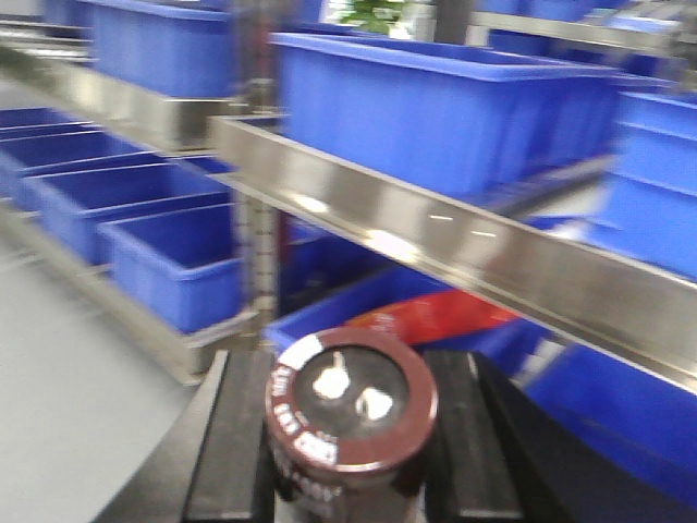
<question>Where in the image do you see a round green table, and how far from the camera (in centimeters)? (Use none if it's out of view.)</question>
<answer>none</answer>
